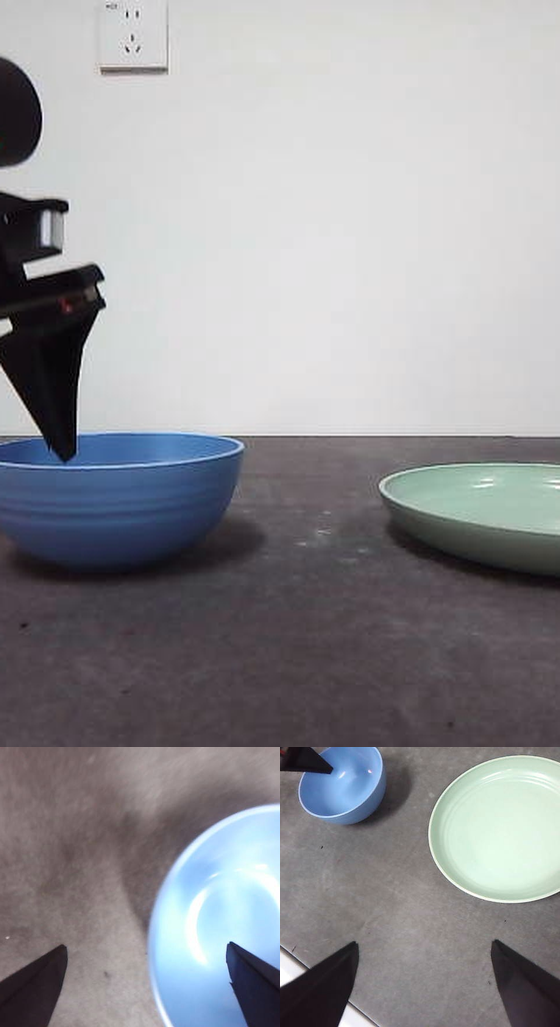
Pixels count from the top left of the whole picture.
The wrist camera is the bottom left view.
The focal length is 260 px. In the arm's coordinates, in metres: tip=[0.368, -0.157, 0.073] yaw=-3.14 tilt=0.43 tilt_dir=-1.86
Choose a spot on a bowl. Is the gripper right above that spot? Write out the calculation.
Bowl: pixel (243, 916)
Where the gripper would land: (149, 950)
Error right in the picture ≈ 0.066 m
Error up in the picture ≈ 0.013 m
Picture right, in the arm's axes = (cos(yaw), sin(yaw)) = (cos(-3.14), sin(-3.14)) = (-1.000, -0.002)
Picture up, in the arm's axes = (-sin(yaw), cos(yaw)) = (0.002, -1.000)
Move = error right * picture right + error up * picture up = 0.066 * (-1.000, -0.002) + 0.013 * (0.002, -1.000) = (-0.066, -0.013) m
Target = tip + move = (0.368, -0.157) + (-0.066, -0.013) = (0.302, -0.170) m
Length of the move = sqrt((-0.066)^2 + (-0.013)^2) = 0.067 m
Lined up (within 0.02 m)? 0.067 >= 0.02, so no
